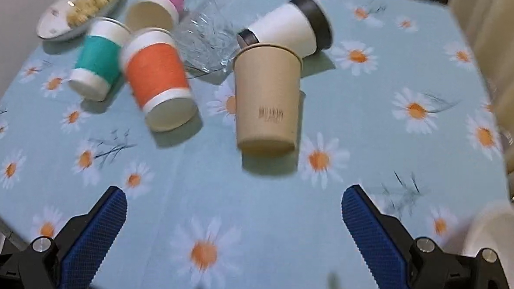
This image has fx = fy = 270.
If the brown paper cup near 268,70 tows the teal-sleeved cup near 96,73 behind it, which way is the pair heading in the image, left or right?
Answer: Right.
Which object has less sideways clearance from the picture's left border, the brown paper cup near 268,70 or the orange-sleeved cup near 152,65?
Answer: The orange-sleeved cup.
